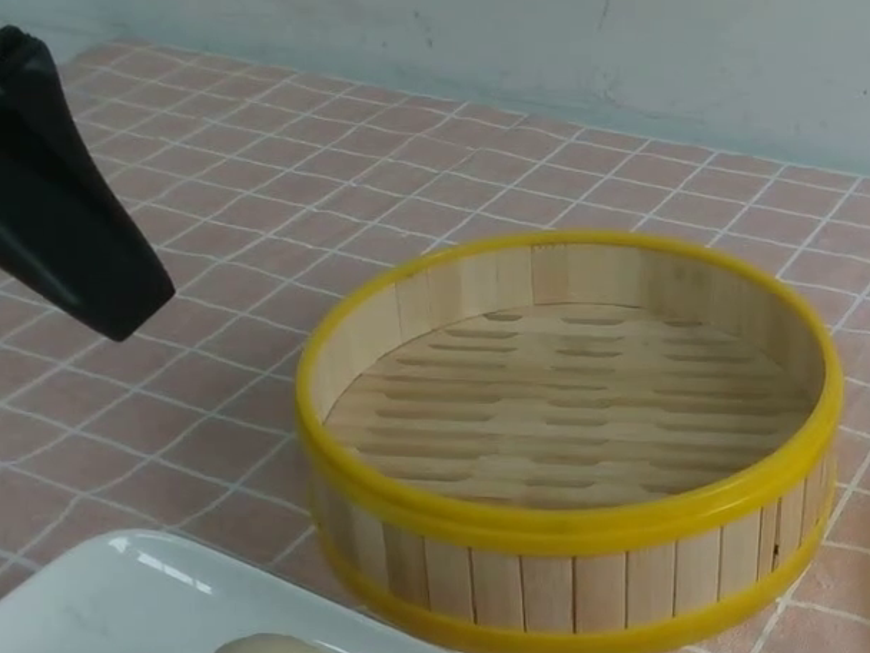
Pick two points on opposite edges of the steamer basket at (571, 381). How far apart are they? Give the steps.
Physical span ~ 19.6 cm
Edge pixels: (311, 462), (831, 431)
Span in pixels = sqrt((831 - 311)**2 + (462 - 431)**2) = 521 px
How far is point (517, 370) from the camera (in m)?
0.60
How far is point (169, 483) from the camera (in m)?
0.58
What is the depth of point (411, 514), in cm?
46.5
